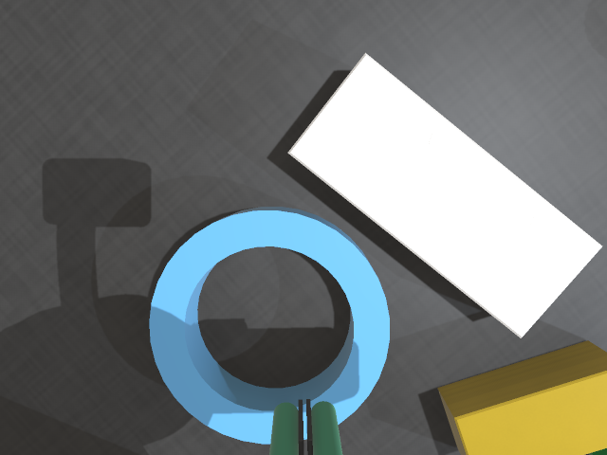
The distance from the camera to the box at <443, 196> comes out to 20.1cm.
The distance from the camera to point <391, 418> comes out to 24.9cm.
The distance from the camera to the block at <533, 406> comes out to 21.3cm.
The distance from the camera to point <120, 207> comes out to 24.1cm.
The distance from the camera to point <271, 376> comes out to 24.8cm.
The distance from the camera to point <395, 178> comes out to 20.1cm.
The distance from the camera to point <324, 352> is 24.6cm.
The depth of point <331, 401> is 22.3cm.
